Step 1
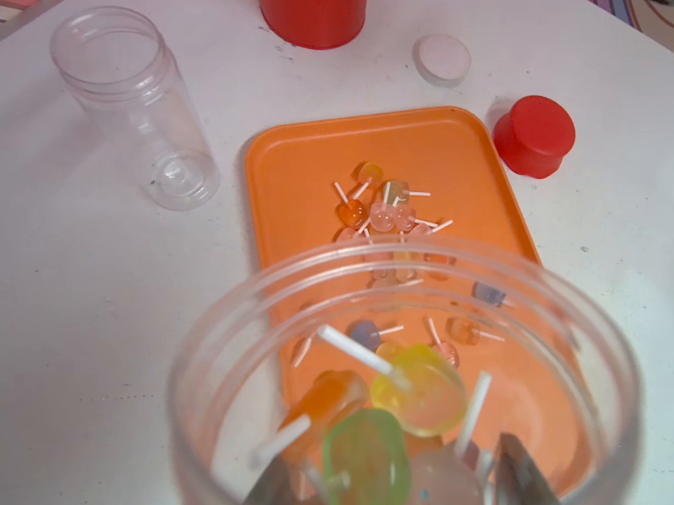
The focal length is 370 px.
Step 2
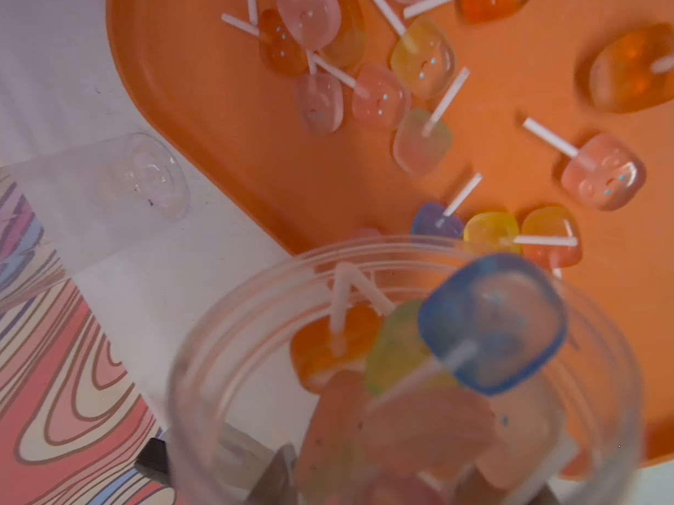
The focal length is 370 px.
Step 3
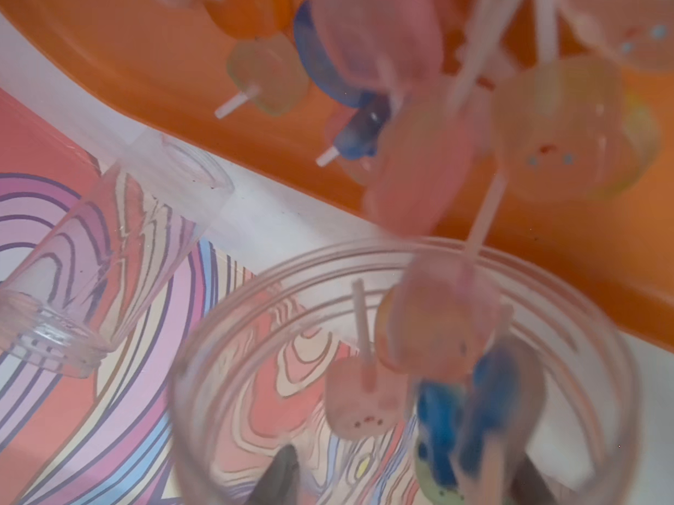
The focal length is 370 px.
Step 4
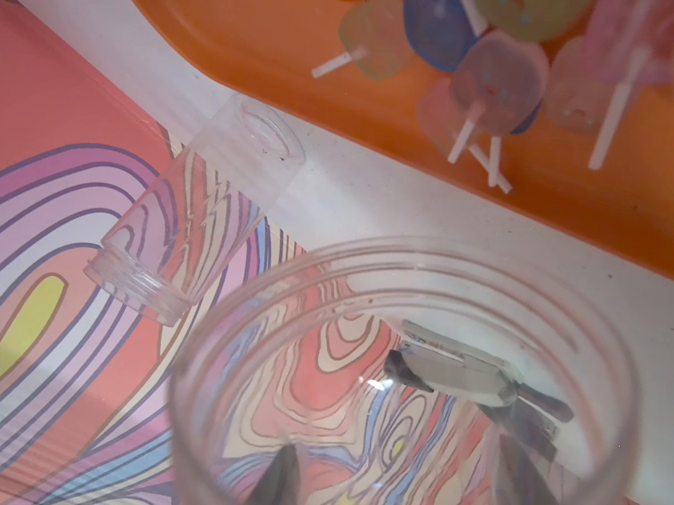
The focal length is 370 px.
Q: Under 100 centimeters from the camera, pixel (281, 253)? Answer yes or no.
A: Yes
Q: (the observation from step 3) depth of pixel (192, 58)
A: Looks like 13.5 centimeters.
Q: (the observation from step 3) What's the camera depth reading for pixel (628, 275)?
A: Close to 9.5 centimeters.
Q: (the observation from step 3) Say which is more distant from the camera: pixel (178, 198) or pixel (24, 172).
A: Pixel (24, 172) is the farther one.
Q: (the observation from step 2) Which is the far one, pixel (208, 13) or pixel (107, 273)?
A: Pixel (107, 273) is farther.
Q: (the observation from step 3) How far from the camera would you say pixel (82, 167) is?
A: Depth: 41.3 centimeters.
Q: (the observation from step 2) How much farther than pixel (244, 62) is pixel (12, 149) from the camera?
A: Pixel (12, 149) is 16.3 centimeters farther back.
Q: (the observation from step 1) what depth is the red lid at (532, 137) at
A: Looks like 31.4 centimeters.
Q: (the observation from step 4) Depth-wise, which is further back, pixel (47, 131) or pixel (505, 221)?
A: Pixel (47, 131), by depth.
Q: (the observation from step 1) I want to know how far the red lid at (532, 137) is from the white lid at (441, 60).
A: Around 12.4 centimeters, point to point.
